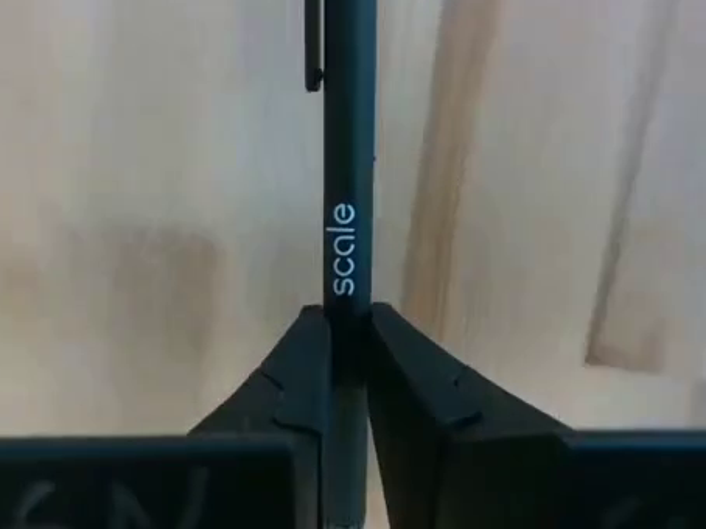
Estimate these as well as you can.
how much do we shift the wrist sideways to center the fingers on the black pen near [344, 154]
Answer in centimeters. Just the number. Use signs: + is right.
-0.4
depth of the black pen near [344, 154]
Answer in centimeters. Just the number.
9.2
